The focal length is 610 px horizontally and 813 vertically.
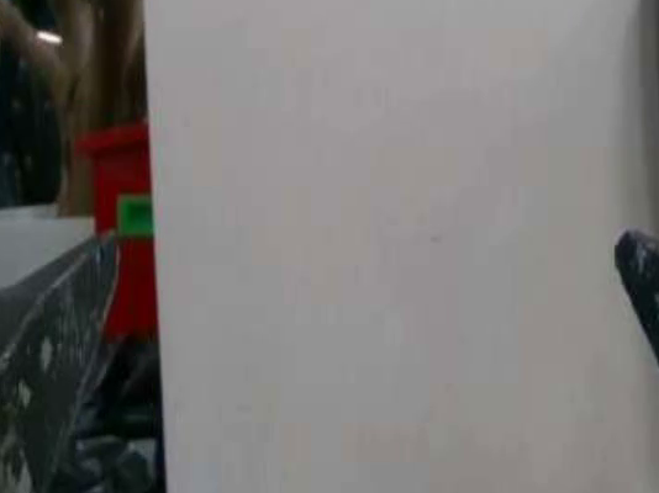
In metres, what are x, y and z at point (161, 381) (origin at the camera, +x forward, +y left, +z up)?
(0.614, 0.173, -0.104)

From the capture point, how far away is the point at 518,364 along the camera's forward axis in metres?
0.520

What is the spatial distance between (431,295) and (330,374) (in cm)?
11.0

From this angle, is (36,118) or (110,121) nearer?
(110,121)

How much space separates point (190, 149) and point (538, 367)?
35.3 centimetres

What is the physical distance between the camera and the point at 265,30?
0.554 m

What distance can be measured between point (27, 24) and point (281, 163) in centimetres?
70.6

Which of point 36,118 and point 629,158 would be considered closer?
point 629,158

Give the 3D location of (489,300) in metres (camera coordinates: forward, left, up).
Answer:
(0.522, -0.136, -0.034)

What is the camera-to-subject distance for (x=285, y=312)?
57.1 cm

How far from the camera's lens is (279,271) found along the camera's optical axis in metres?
0.570

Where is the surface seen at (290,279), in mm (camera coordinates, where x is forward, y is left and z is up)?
(567, 37, -23)

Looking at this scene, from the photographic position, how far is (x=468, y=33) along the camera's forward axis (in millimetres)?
508

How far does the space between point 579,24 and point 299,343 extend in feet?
1.041

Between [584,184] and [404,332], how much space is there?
0.580 ft

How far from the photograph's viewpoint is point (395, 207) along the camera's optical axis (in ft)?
1.759

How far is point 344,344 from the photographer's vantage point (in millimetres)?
559

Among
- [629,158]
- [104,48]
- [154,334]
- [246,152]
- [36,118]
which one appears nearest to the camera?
[629,158]

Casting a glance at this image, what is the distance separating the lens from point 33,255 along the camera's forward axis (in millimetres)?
881

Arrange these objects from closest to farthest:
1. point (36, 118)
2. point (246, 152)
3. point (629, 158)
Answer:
point (629, 158) < point (246, 152) < point (36, 118)

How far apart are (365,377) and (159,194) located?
0.802 feet

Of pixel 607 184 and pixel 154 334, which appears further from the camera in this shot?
pixel 154 334

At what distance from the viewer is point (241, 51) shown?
563mm
